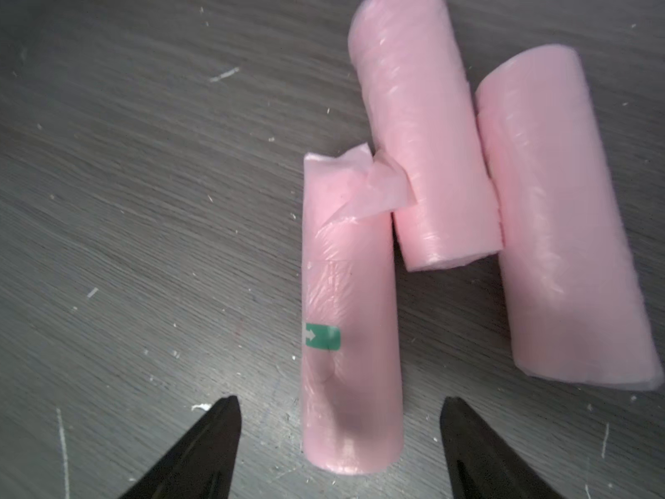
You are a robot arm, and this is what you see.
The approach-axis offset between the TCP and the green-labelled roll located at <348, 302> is 3.9cm.
